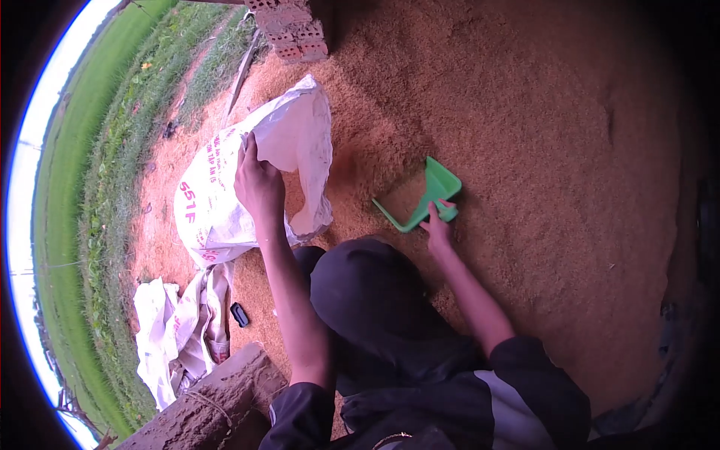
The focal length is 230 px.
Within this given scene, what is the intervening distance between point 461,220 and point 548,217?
1.180 ft

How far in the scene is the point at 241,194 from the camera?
1.054ft

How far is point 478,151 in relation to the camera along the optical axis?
724 millimetres

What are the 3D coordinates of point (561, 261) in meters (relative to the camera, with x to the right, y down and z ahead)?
(0.740, 0.114, 0.605)

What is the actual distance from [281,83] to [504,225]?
0.939 metres

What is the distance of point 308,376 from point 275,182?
0.308 m

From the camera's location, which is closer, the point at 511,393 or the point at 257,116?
the point at 511,393

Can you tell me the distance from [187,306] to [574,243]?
1.820 meters

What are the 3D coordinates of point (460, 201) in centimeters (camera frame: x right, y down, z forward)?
(33.6, -9.9, 72.6)

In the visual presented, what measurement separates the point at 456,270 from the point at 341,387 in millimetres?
375

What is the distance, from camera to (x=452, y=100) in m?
0.701

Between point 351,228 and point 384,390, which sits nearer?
point 384,390

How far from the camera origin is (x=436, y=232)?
20.86 inches

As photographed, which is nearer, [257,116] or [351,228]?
[257,116]

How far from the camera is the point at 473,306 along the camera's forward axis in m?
0.410

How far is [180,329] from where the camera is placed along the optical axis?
0.850 meters

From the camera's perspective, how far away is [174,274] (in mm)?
1086

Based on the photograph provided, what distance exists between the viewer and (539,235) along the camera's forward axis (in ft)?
2.074

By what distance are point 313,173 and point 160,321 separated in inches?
57.94

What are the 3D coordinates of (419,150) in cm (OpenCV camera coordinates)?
(18.9, -25.9, 70.3)

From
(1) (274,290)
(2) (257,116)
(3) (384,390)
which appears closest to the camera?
(1) (274,290)

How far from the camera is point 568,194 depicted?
59.2 centimetres

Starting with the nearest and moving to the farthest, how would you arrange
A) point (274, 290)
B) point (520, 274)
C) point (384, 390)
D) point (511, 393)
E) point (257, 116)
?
point (511, 393) → point (274, 290) → point (384, 390) → point (257, 116) → point (520, 274)
